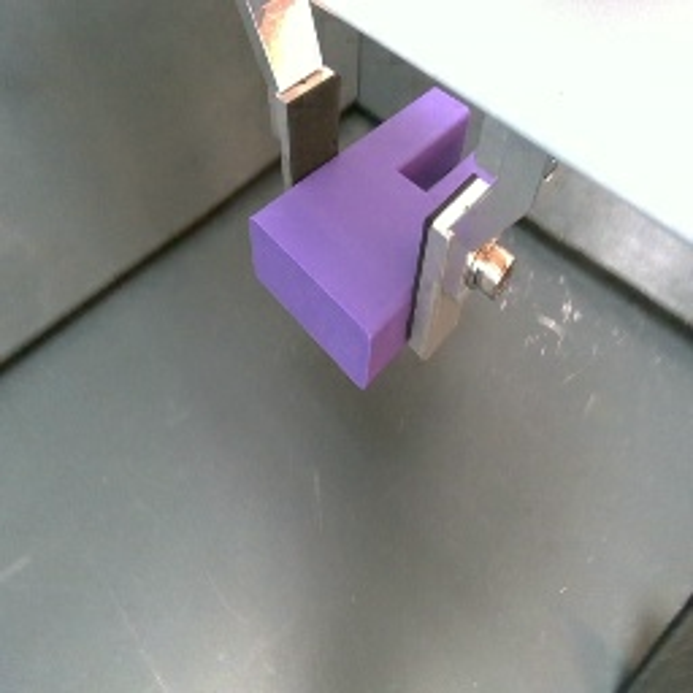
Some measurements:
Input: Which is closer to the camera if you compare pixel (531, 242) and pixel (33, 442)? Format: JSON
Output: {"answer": "pixel (33, 442)"}
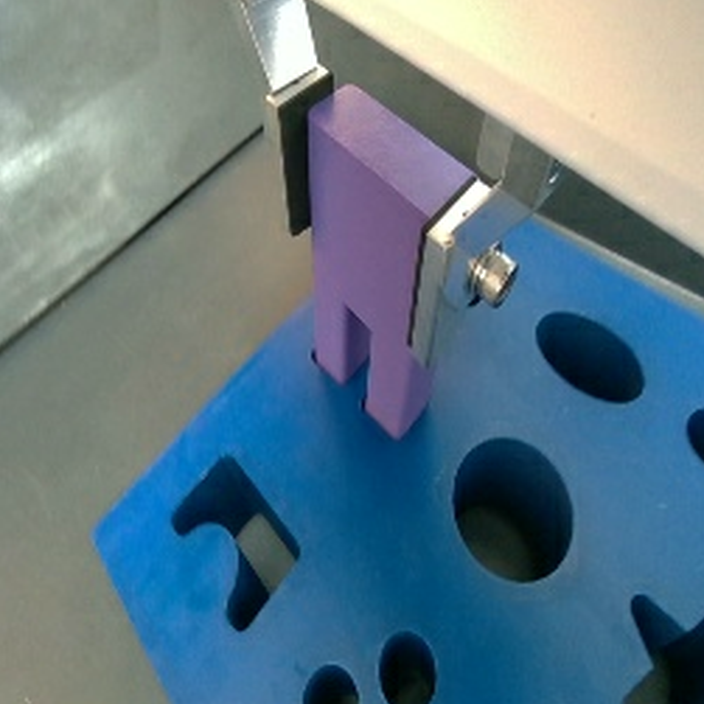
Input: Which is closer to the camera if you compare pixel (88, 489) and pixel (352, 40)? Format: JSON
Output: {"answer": "pixel (88, 489)"}
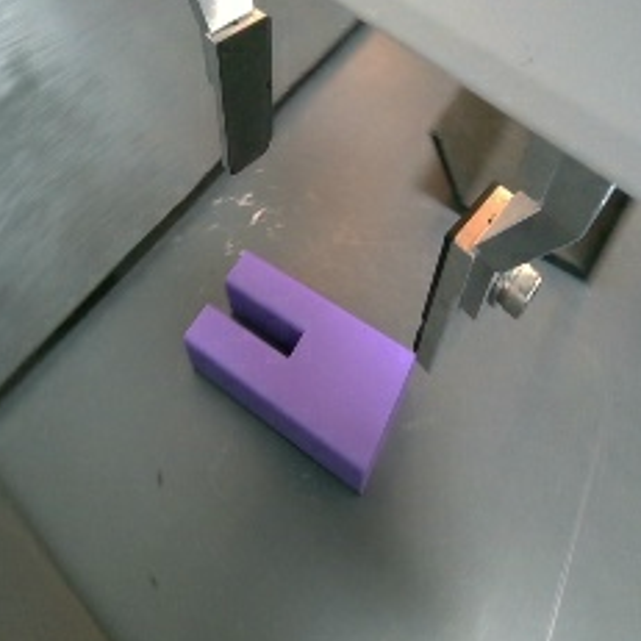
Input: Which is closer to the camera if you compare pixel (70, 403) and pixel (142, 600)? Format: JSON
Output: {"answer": "pixel (142, 600)"}
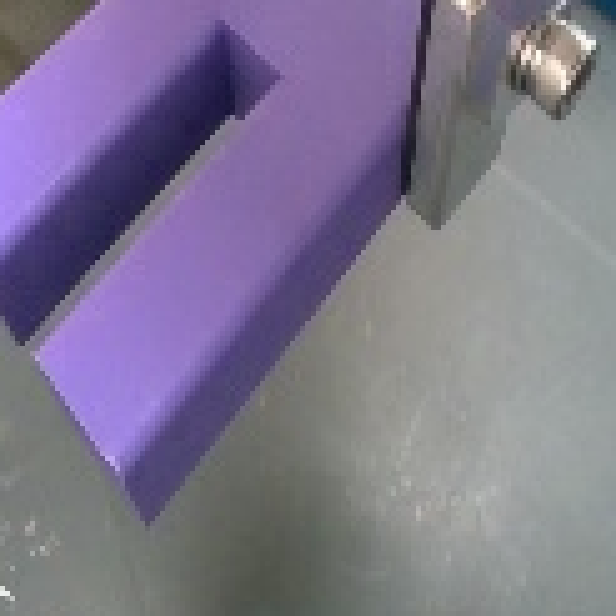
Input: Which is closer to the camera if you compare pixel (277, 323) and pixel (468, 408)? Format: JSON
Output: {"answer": "pixel (277, 323)"}
